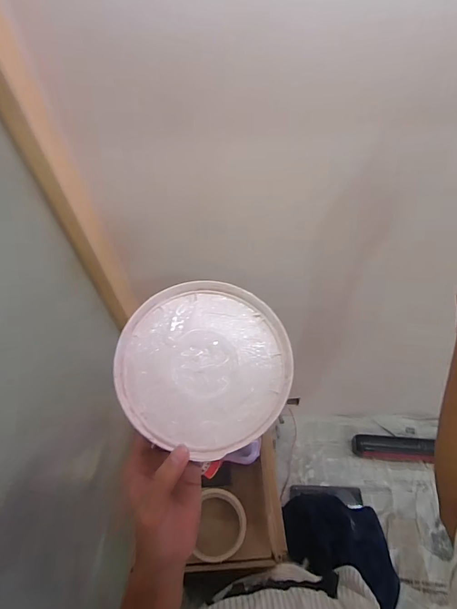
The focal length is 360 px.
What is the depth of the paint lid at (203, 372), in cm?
36.0
